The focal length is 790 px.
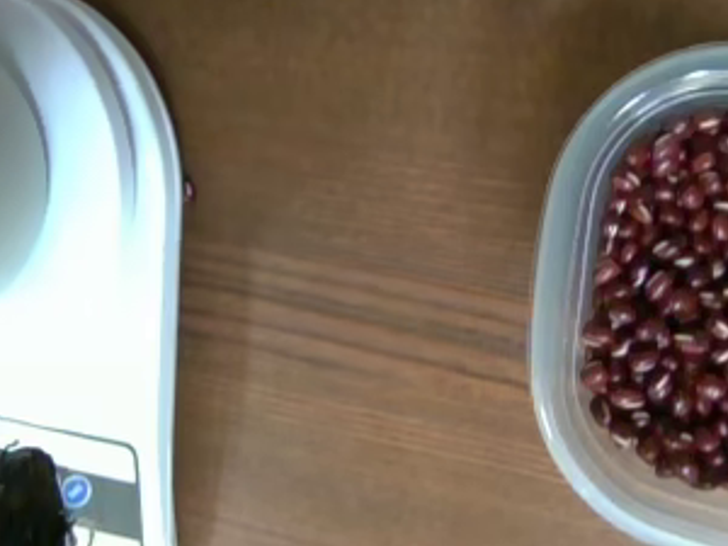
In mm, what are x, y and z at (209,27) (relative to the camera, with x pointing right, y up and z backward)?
(-56, 90, -289)

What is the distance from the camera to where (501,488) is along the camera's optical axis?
0.269 metres

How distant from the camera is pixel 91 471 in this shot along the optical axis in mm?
307

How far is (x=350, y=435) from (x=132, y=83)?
0.145 m

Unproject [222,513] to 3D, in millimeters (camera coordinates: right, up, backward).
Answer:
(-52, -90, -312)

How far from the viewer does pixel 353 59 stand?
0.885ft

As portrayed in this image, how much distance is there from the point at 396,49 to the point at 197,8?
0.260ft

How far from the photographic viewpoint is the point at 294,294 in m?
0.289

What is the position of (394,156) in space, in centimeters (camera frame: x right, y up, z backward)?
(1.1, 4.0, -26.8)

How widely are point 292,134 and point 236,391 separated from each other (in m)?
0.098

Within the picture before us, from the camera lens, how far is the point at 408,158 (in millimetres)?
267

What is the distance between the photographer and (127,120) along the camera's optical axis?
27.4cm

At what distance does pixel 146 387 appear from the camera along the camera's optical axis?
29.1 centimetres

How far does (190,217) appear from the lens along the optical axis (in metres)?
0.301

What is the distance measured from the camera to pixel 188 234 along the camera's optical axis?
302 millimetres

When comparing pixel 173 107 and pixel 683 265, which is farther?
pixel 173 107

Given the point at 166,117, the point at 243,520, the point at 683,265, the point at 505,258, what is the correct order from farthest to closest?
1. the point at 243,520
2. the point at 166,117
3. the point at 505,258
4. the point at 683,265

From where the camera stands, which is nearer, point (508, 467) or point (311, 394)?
point (508, 467)

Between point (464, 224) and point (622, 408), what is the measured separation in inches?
3.60

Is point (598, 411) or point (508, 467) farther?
point (508, 467)

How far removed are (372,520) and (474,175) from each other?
0.420ft

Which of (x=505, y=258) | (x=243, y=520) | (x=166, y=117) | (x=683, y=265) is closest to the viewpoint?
(x=683, y=265)

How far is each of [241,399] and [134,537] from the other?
0.063 metres
